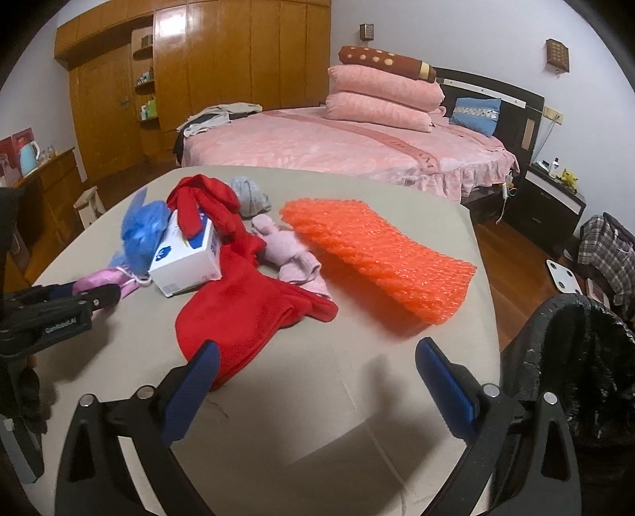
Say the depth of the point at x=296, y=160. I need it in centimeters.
57.5

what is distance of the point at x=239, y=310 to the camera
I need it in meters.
0.154

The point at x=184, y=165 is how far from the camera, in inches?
49.5

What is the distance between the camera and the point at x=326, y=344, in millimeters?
153

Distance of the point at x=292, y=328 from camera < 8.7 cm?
nope

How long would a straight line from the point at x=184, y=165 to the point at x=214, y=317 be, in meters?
1.509

